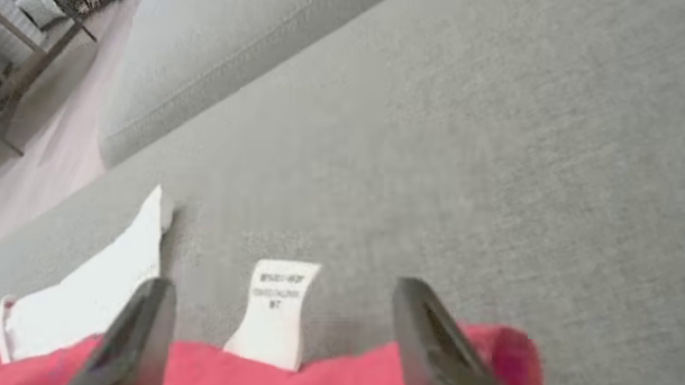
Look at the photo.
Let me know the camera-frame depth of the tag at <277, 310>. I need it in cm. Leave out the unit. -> 15.6
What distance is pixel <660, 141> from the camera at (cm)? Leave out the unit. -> 15.8
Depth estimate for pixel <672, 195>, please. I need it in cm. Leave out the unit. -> 14.6
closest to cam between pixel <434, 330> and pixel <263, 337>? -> pixel <434, 330>
